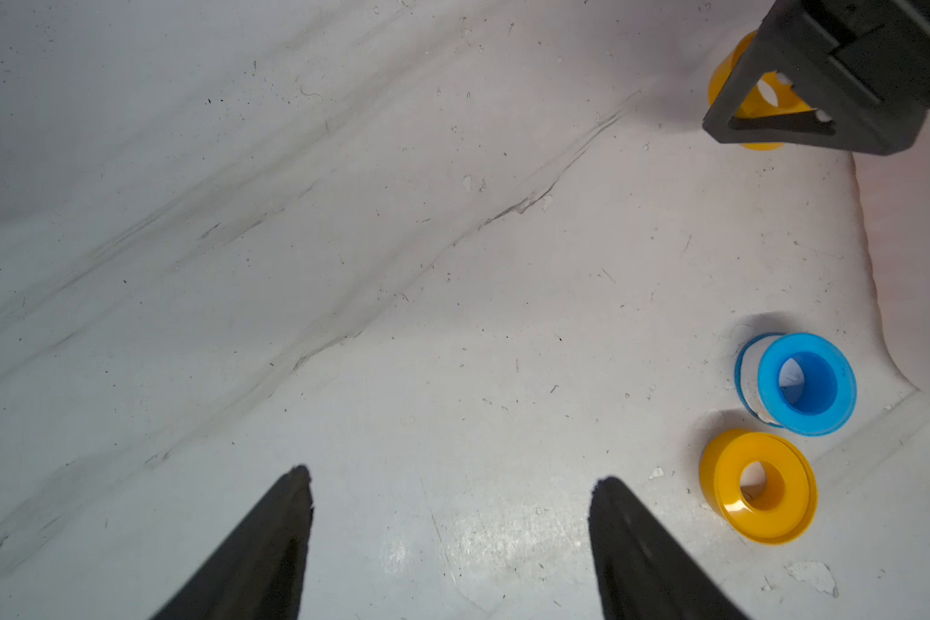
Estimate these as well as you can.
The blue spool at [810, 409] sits 248mm from the gripper's fingertips.
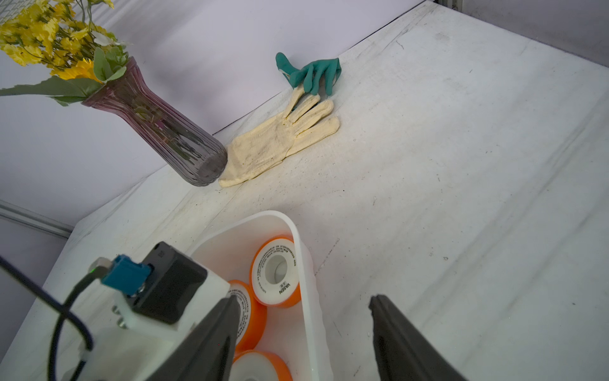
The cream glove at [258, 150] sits 360mm from the gripper's fingertips.
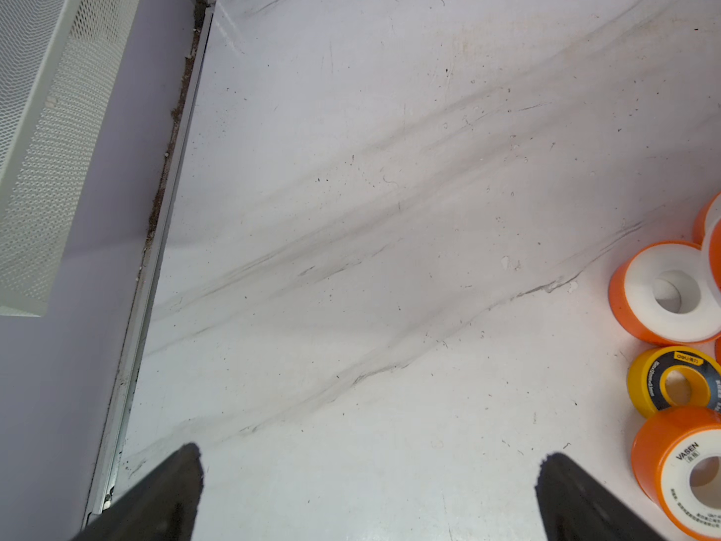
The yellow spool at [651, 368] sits 241mm from the gripper's fingertips.
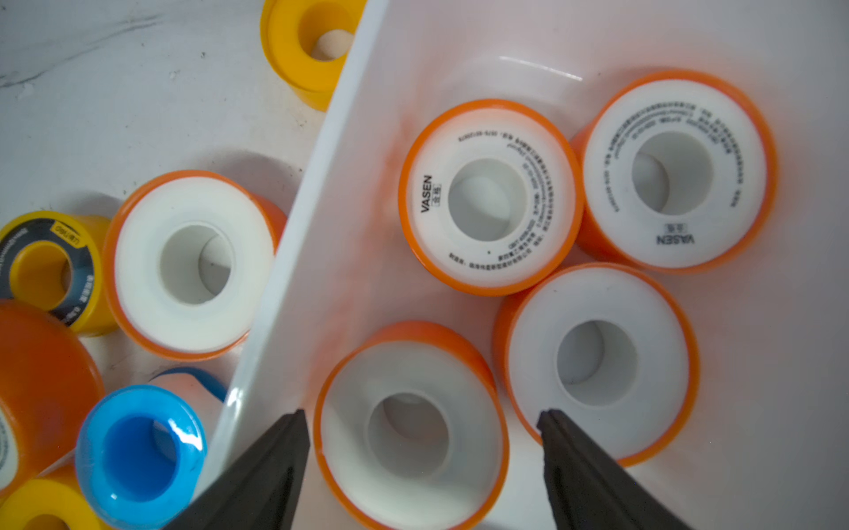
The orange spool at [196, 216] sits 117mm from the gripper's fingertips.
